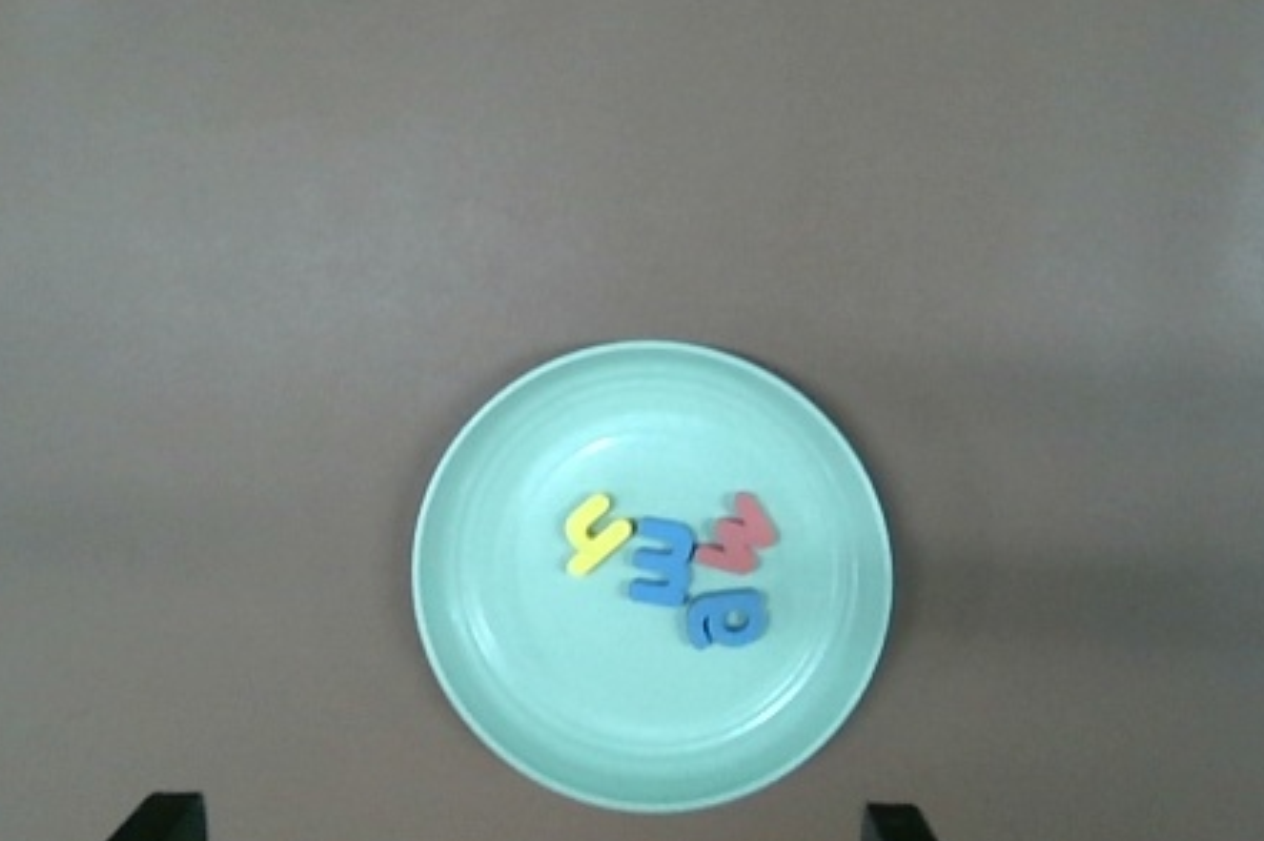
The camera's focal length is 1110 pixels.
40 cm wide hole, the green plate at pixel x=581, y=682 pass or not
yes
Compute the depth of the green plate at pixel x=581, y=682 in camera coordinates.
49.3 cm
